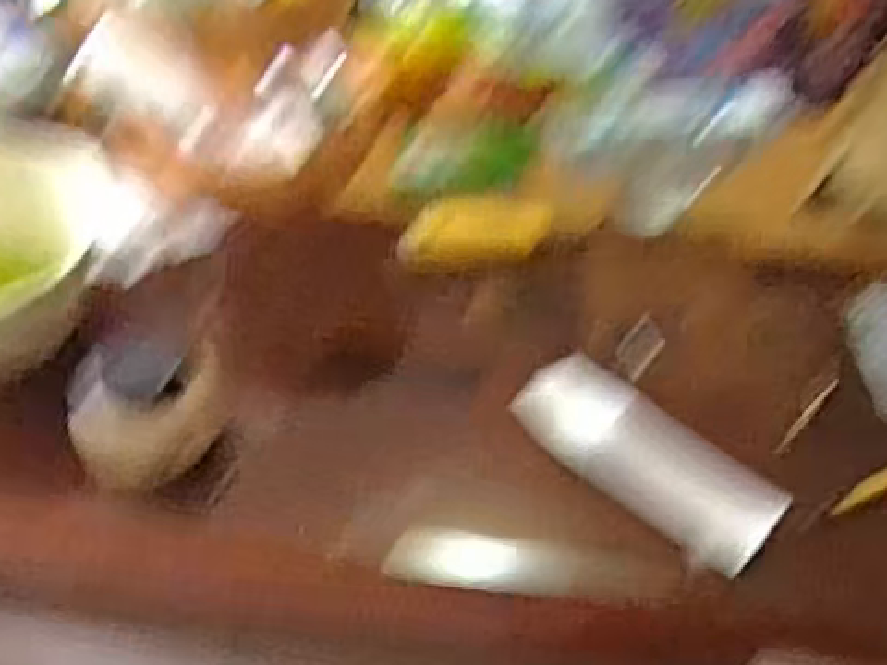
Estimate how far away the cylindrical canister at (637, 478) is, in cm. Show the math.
Opposite edges: (526, 383), (763, 548)
True size ≈ 19.5 cm
Size in pixels = √((763 − 526)² + (548 − 383)²) = 289 px
Focal length ≈ 1050 px
Depth = focal length × true size / size in pixels = 1050 × 19.5 / 289 = 70.8 cm
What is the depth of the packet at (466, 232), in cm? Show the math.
Opposite edges: (398, 239), (552, 228)
True size ≈ 12.1 cm
Size in pixels = √((552 − 398)² + (239 − 228)²) = 154 px
Depth = focal length × true size / size in pixels = 1050 × 12.1 / 154 = 82.5 cm
